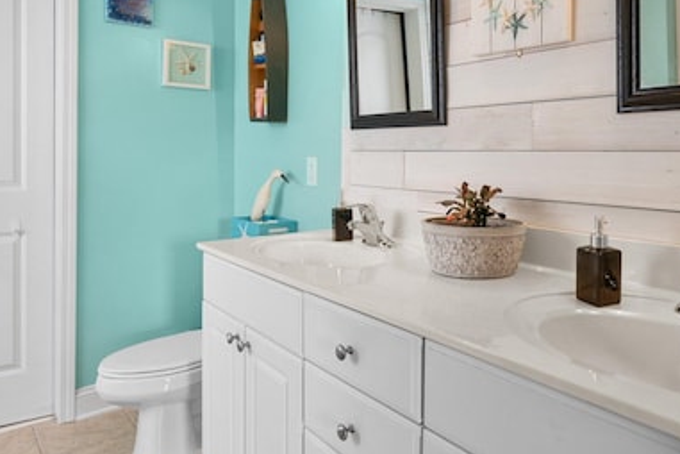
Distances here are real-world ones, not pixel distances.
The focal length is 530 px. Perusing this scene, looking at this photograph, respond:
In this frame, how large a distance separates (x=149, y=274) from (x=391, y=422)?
1.93 meters

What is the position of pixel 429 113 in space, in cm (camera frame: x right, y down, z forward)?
(28, -35, 158)

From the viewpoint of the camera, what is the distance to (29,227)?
2410 millimetres

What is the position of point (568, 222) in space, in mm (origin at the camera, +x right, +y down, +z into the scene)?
(557, -13, 1242)

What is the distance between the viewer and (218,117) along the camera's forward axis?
274 centimetres

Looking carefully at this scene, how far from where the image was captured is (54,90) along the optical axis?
2360 mm

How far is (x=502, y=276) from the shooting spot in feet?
3.98

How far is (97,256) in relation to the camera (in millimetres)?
2524

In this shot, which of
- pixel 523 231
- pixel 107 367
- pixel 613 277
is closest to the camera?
pixel 613 277

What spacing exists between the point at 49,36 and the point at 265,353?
5.87 feet

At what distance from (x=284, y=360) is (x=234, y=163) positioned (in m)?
1.65

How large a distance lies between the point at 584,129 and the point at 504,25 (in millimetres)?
365

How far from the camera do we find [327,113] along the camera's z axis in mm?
2066

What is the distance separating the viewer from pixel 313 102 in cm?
214

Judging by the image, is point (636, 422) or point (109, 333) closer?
point (636, 422)

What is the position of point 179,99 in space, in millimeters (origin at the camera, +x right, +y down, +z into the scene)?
(-780, -638, 2621)

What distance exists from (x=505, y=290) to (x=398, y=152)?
0.74m

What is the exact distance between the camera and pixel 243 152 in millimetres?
2723

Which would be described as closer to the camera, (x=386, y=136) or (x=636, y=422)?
(x=636, y=422)

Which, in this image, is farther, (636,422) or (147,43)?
(147,43)

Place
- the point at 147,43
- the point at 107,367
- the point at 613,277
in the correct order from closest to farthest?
the point at 613,277, the point at 107,367, the point at 147,43

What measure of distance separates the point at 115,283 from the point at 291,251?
3.99 ft

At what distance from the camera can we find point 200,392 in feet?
7.04
